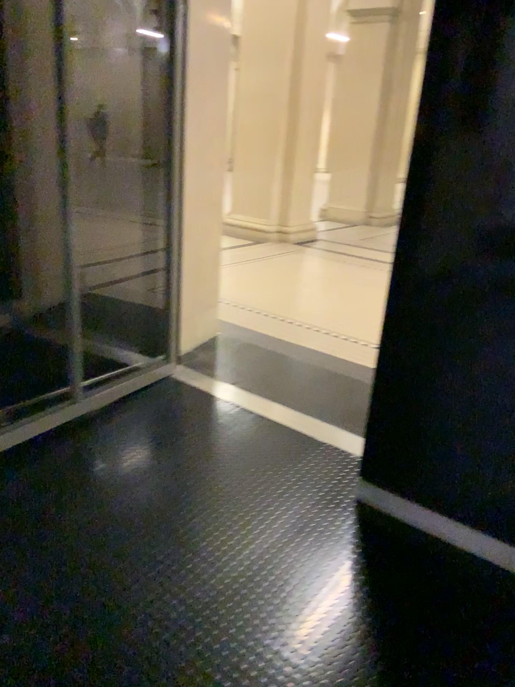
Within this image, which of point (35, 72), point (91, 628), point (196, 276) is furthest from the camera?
point (196, 276)

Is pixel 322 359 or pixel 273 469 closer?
pixel 273 469

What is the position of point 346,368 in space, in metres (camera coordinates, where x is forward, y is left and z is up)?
(3.54, -0.56, -0.20)

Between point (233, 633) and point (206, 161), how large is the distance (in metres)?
2.54

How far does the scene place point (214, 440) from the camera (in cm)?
269

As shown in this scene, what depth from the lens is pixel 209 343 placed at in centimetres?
381

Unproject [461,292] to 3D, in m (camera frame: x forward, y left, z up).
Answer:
(1.87, -0.67, 0.14)

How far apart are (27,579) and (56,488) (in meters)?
0.46

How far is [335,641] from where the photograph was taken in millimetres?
1693

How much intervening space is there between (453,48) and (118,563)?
1.96 metres

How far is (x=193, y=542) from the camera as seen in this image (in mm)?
2057

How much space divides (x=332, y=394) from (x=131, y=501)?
4.42 ft

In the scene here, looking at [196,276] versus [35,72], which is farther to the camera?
[196,276]

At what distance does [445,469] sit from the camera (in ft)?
6.68

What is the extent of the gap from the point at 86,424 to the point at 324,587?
1448 millimetres

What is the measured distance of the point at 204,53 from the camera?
3098 millimetres

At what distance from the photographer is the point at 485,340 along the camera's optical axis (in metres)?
1.85

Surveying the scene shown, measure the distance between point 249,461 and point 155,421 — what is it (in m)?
0.57

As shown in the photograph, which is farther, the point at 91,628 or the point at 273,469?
the point at 273,469

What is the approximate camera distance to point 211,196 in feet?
11.4

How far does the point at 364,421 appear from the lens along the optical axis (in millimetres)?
2275

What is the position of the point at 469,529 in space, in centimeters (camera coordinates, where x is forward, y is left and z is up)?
(203, -76, -68)

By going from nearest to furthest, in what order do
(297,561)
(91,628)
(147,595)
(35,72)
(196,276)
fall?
(91,628)
(147,595)
(297,561)
(35,72)
(196,276)
